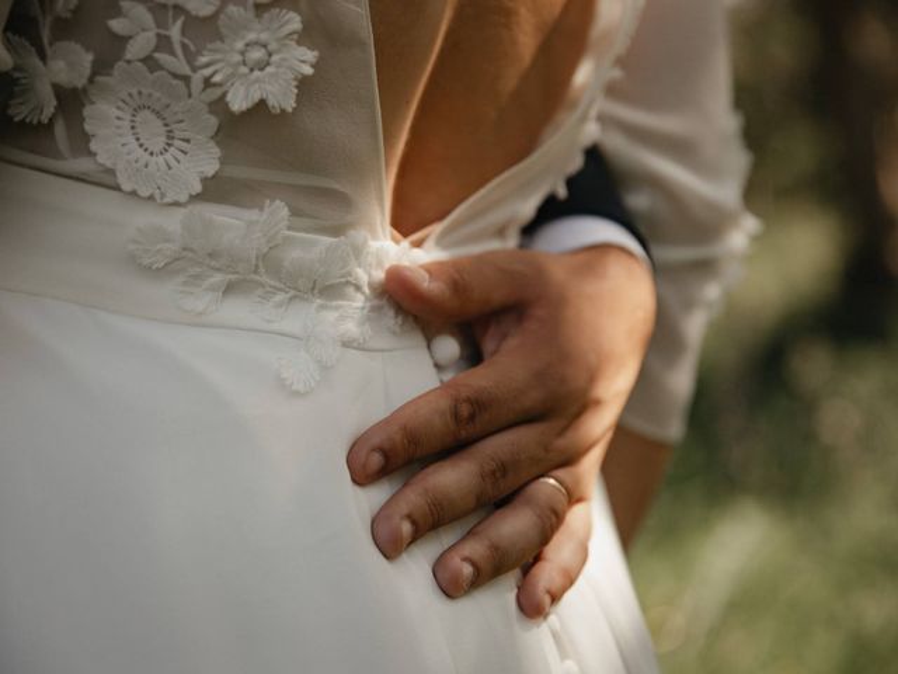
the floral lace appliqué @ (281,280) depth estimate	83 cm
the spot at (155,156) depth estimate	81 cm
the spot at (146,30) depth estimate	79 cm
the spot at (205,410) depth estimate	79 cm
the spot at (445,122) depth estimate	90 cm
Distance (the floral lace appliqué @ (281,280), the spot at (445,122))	14 cm
